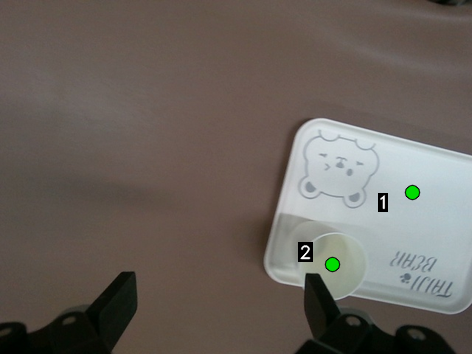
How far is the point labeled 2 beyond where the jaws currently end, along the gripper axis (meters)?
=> 0.199 m
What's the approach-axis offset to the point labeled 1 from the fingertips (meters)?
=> 0.221 m
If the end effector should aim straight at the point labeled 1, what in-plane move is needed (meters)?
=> right: 0.244 m, up: 0.027 m
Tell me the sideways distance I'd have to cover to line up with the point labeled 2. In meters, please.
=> right: 0.131 m
